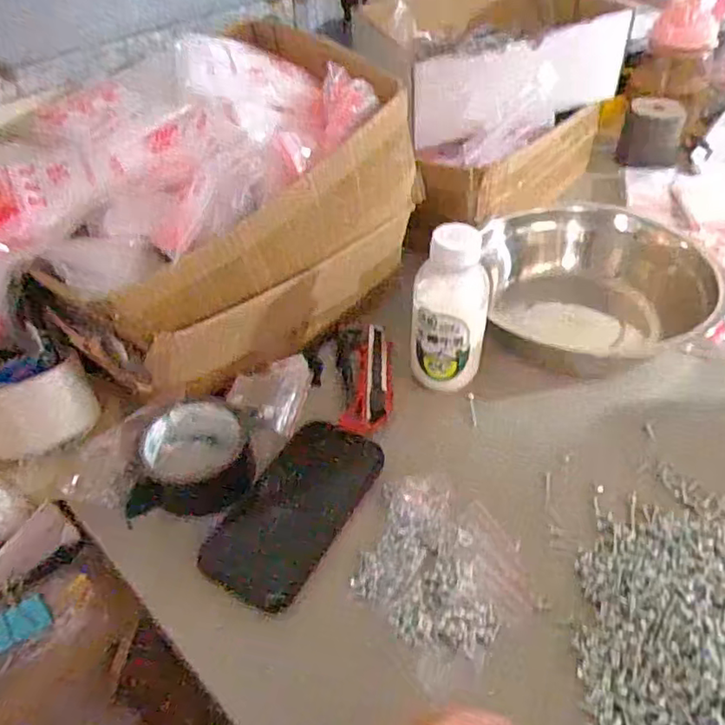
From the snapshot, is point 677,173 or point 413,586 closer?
point 413,586

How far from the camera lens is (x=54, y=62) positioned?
0.58 metres

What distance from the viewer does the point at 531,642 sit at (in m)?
0.39

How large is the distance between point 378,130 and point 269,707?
1.455 feet

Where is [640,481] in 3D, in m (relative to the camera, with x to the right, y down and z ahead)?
(0.227, 0.098, 0.484)

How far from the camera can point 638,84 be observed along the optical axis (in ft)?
3.18

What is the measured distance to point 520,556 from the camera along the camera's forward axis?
1.435 ft

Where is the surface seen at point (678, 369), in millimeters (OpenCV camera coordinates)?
(318, 7, 595)

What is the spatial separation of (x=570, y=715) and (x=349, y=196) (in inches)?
16.49

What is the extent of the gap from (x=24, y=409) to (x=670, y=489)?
0.52 meters

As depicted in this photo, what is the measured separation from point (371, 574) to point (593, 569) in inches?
6.26

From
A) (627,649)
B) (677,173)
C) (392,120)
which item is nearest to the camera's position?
(627,649)

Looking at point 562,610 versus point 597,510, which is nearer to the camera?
point 562,610

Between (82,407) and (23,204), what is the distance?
0.546 ft

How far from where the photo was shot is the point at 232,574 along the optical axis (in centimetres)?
44.1

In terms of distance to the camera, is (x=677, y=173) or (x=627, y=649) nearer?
(x=627, y=649)

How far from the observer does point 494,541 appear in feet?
1.46

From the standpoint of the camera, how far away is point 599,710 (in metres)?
0.36

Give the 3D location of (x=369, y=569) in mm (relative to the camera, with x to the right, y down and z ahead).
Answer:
(5, 152, 434)

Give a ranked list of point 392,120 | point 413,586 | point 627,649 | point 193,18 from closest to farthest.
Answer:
point 627,649 < point 413,586 < point 392,120 < point 193,18

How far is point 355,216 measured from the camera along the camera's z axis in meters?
0.54

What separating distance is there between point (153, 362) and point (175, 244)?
0.11 metres

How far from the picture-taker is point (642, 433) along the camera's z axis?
0.53m
